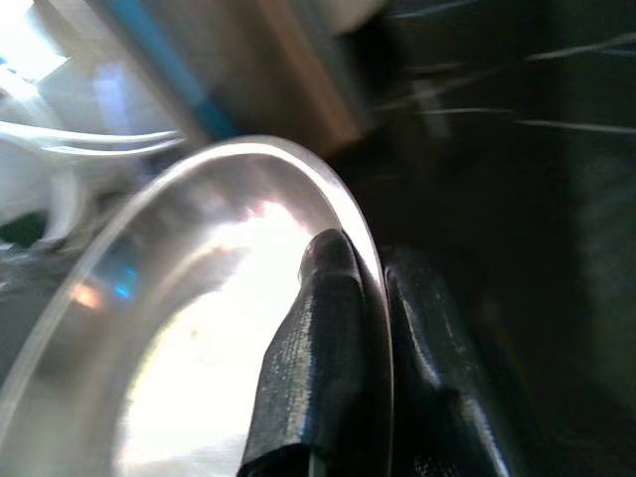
What's the distance from my viewpoint to the spot at (239, 271) in meters?
0.169 meters.
What's the distance from my viewpoint to the spot at (54, 329) in meters?
0.185 meters.
What's the distance from my viewpoint to the spot at (50, 157) in meters?
0.350 meters.
What's the distance from my viewpoint to the spot at (312, 274) in meters?
0.074 meters.
What's the distance from my viewpoint to the spot at (193, 341) in meters?
0.177 meters.
What's the distance from my viewpoint to the spot at (334, 286) in meters?
0.070 meters.
